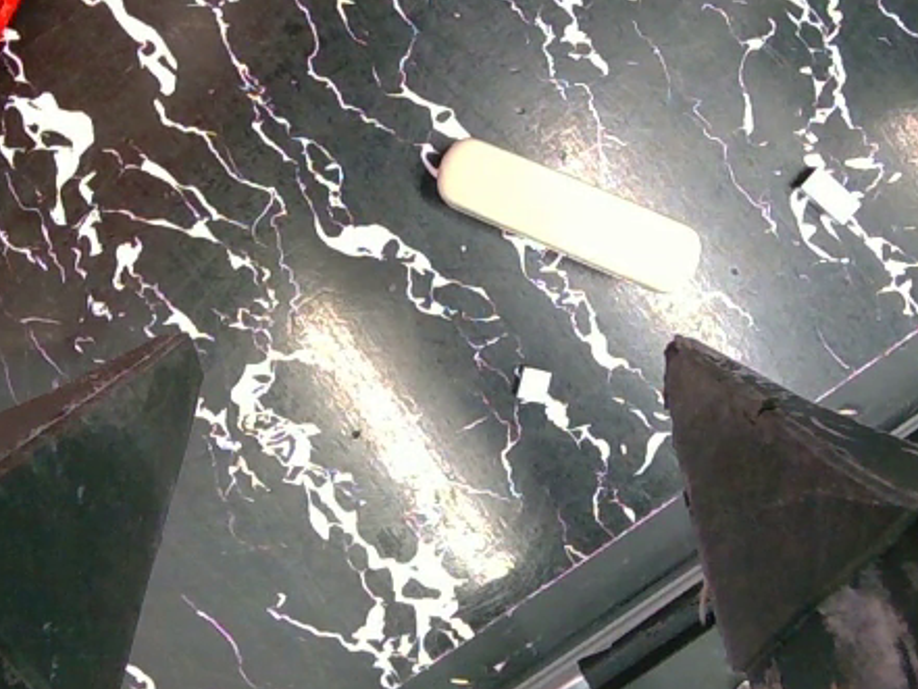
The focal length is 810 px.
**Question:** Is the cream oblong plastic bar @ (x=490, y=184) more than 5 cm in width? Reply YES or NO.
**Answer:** NO

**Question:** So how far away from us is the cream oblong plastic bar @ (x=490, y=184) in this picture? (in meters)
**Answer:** 0.313

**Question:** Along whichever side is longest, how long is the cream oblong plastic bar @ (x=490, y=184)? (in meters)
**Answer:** 0.103

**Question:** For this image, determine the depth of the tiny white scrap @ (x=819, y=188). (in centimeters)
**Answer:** 35.6

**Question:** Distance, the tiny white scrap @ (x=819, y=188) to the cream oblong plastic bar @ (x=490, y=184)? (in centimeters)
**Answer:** 15.4

